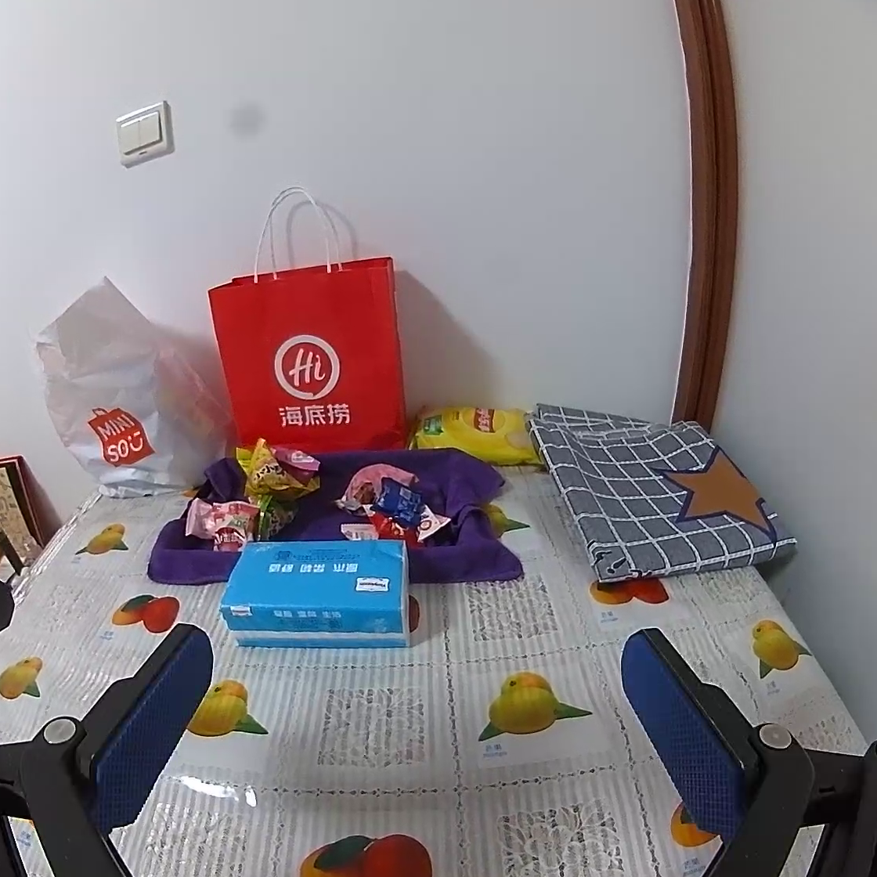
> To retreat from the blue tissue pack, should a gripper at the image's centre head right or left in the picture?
Right.
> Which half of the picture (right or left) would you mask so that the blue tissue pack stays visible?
Right.
